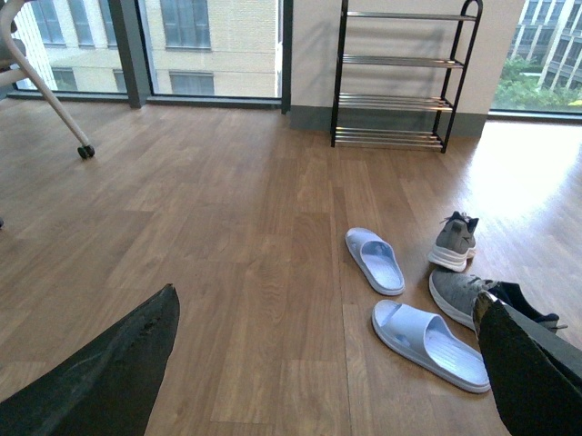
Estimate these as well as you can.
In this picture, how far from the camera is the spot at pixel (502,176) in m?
1.36 meters
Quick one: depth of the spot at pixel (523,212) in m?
1.14 meters
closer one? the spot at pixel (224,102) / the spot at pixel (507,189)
the spot at pixel (507,189)
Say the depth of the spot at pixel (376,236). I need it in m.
0.96 meters
